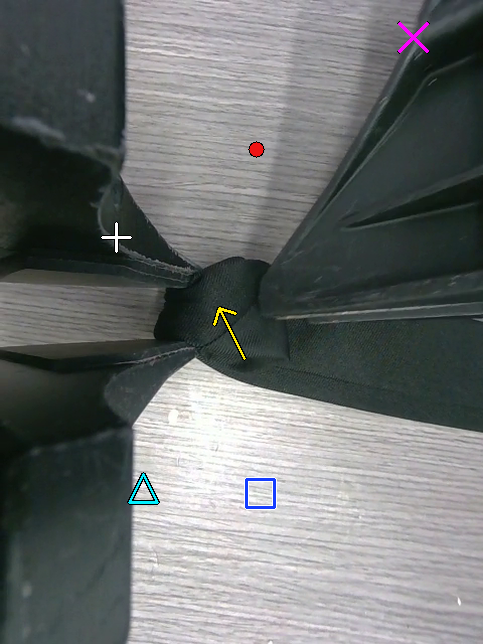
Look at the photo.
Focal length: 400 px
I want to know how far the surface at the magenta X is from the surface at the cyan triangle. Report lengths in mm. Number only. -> 164
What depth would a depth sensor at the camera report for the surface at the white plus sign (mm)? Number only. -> 73
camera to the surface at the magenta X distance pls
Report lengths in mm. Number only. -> 89
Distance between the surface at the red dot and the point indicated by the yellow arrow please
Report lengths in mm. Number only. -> 67
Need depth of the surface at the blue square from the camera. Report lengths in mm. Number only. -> 154
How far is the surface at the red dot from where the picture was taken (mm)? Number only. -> 156
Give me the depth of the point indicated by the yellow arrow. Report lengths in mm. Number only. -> 141
